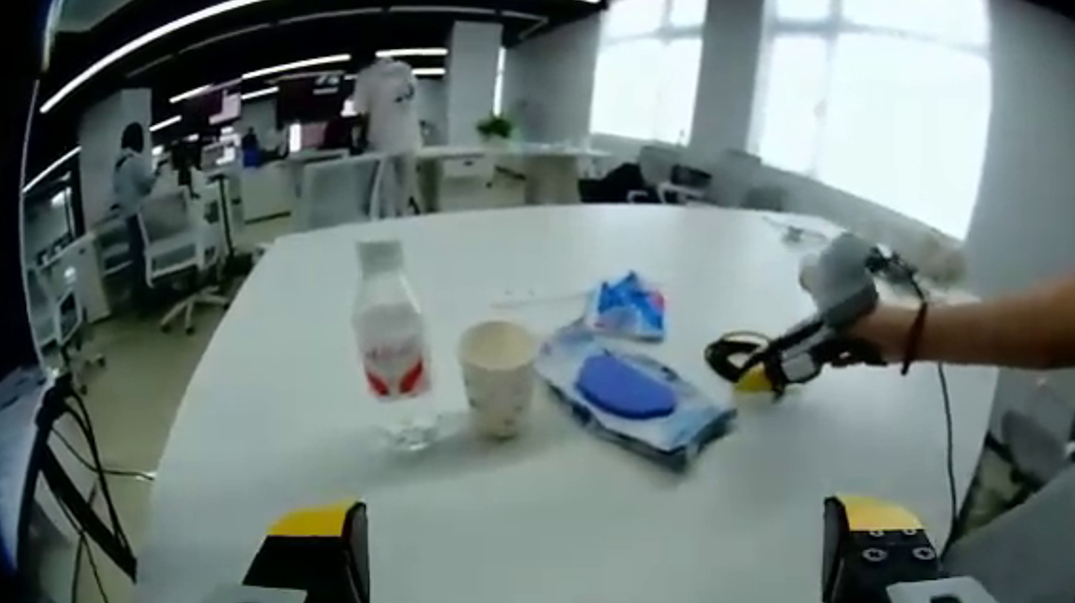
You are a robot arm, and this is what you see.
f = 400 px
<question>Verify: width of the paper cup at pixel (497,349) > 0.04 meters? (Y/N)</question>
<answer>Y</answer>
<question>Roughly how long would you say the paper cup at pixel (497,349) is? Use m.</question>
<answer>close to 0.099 meters</answer>
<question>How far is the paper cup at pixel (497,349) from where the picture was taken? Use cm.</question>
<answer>Looks like 32.5 centimeters.</answer>
